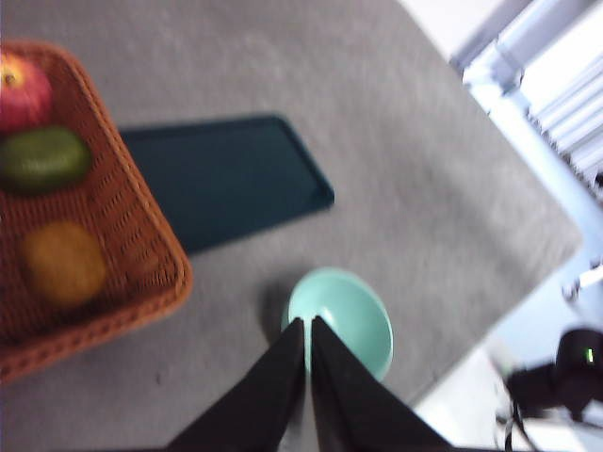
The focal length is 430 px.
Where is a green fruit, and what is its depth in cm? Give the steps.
Location: (47, 159)
Edges: (35, 129), (50, 191)
Span in the image = sqrt((50 - 35)^2 + (191 - 129)^2) = 64 px
Physical span ≈ 5.3 cm
Depth = focal length * physical span / span in the image = 430 * 5.3 / 64 = 35.6 cm
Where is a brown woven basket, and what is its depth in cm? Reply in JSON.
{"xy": [149, 282], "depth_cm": 37.0}
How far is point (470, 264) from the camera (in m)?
0.660
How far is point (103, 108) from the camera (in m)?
0.402
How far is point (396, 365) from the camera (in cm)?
49.4
